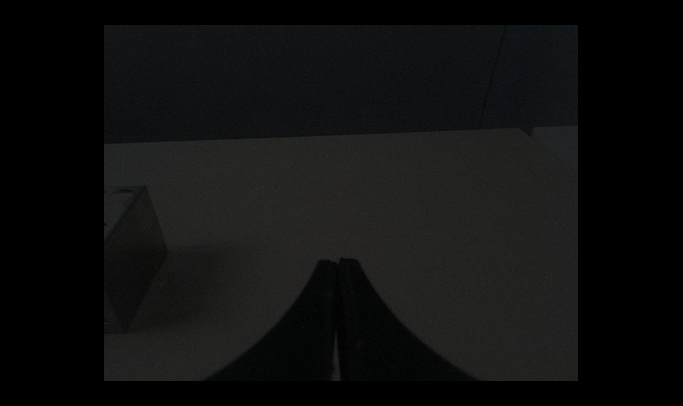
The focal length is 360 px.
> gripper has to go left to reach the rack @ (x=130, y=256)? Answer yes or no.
yes
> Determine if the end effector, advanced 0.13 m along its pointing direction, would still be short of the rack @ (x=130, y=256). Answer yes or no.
yes
